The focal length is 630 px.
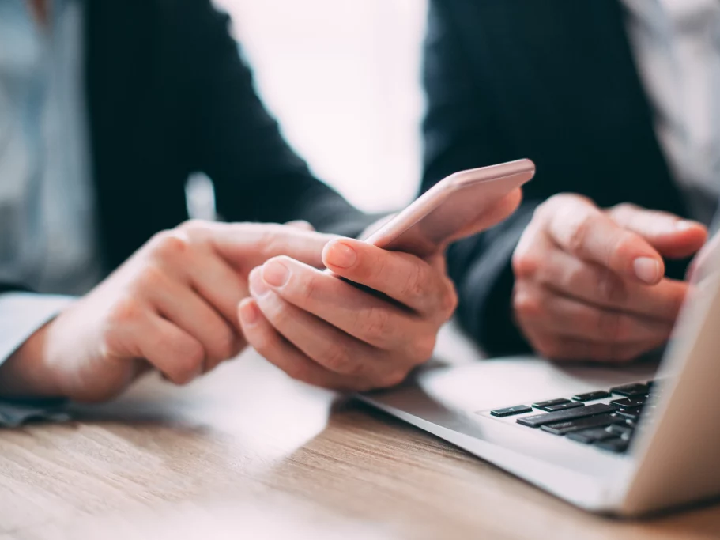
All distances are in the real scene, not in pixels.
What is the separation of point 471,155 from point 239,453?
2.03 feet

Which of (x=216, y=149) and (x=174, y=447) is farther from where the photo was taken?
(x=216, y=149)

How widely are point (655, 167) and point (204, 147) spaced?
665mm

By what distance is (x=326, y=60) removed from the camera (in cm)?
225

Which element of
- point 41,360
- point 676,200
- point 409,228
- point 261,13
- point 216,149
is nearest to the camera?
point 409,228

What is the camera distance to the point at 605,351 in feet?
1.67

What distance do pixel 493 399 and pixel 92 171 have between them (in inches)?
26.4

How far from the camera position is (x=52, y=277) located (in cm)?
84

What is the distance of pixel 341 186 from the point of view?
2.27 meters

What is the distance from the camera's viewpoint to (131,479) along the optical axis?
322mm

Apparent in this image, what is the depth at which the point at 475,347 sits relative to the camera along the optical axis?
2.15ft

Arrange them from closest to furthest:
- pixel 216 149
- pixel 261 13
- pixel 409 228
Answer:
pixel 409 228, pixel 216 149, pixel 261 13

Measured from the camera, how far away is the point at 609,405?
335 mm

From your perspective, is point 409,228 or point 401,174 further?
point 401,174

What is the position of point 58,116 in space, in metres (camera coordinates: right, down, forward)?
(-0.40, -0.20, 0.84)

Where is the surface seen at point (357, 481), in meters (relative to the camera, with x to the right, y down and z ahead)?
(0.00, 0.10, 0.30)

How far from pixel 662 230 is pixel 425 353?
218 millimetres

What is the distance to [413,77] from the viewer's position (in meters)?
2.39

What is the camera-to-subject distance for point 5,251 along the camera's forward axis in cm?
82

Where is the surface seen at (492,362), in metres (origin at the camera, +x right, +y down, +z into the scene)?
(0.11, 0.08, 0.52)

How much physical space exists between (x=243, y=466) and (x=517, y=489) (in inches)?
5.7

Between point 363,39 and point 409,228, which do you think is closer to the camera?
point 409,228

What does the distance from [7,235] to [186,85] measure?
13.2 inches
